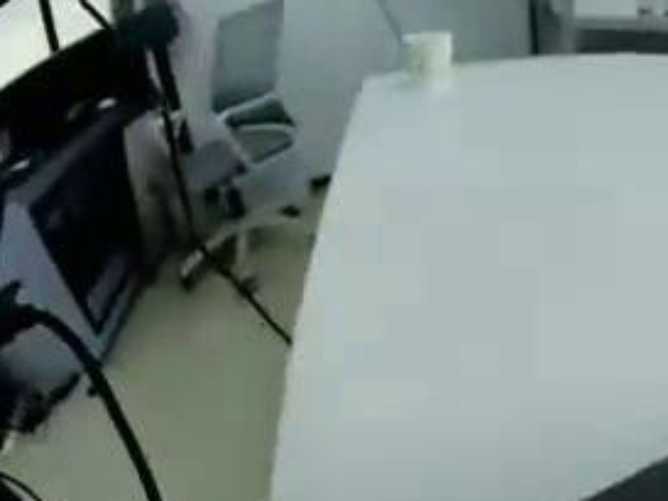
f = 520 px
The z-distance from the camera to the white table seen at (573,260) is 29 centimeters.
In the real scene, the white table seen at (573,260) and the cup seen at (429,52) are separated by 51 centimeters, point to point.
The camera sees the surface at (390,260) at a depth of 35 centimeters.
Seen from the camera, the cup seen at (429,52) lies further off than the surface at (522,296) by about 44 centimeters.
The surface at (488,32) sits 231 centimeters from the camera.
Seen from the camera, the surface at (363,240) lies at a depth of 38 centimeters.
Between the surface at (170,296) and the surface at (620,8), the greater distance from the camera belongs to the surface at (170,296).
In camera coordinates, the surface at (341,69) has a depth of 244 centimeters.
